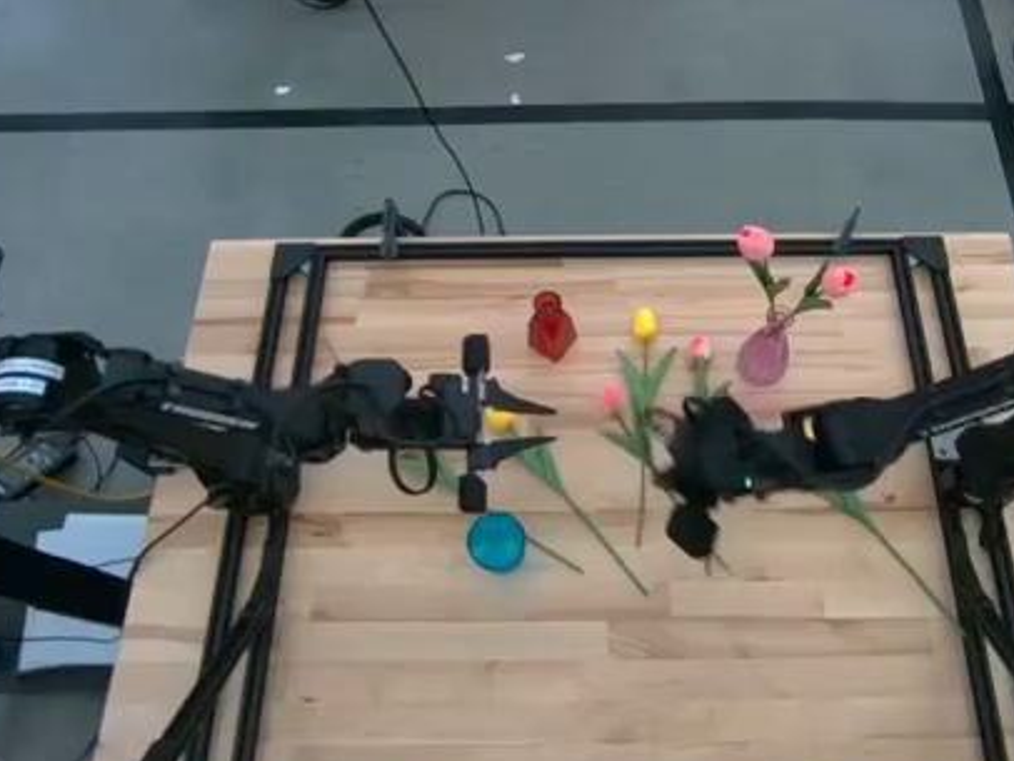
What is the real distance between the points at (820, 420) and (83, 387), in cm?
69.2
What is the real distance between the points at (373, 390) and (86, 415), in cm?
24.6
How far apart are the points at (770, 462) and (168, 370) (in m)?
0.562
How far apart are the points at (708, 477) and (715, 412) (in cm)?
9.1
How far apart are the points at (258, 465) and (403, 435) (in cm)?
21.7
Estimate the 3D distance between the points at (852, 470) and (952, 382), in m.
0.122
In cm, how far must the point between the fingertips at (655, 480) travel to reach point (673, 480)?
4.6
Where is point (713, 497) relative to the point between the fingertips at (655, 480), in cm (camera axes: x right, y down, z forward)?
5.7, 0.8, -7.9
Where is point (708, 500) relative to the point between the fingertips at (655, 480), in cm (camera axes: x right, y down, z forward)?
5.1, 0.9, -8.6
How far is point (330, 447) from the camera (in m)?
0.799
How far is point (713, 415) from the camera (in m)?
0.900
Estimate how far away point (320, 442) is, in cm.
79.8
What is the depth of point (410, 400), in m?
0.837
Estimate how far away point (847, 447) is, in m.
0.746
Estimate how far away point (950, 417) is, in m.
0.706
